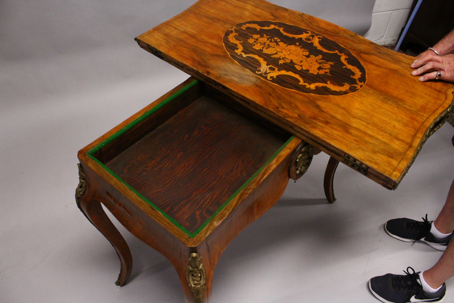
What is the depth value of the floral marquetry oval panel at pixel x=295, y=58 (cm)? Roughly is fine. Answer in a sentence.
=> The distance from the camera to the floral marquetry oval panel at pixel x=295, y=58 is 210 centimeters.
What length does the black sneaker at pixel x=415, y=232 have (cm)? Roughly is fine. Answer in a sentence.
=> Measured along its longest side, the black sneaker at pixel x=415, y=232 is about 25 centimeters.
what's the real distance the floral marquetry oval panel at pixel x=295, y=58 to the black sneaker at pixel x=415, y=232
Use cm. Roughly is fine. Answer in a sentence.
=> From the floral marquetry oval panel at pixel x=295, y=58 to the black sneaker at pixel x=415, y=232 it is 82 centimeters.
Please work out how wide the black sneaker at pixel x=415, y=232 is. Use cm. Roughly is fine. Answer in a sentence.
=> The real width of the black sneaker at pixel x=415, y=232 is roughly 11 centimeters.
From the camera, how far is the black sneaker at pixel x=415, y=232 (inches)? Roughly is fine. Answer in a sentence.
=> From where the picture was taken, the black sneaker at pixel x=415, y=232 is about 92 inches away.
